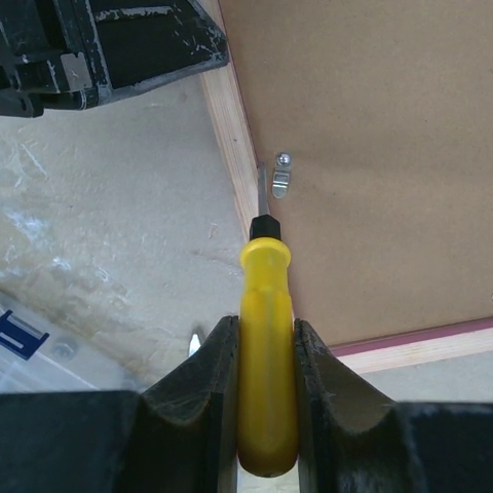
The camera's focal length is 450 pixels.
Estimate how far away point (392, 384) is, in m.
0.288
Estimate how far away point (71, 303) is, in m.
0.270
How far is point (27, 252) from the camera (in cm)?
25.7
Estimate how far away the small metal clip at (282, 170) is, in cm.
22.0
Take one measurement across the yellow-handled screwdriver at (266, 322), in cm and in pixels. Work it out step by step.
Physical size: about 1.5 cm
Edge pixels: (240, 322), (292, 322)
Apparent size = 292 - 240 = 52 px
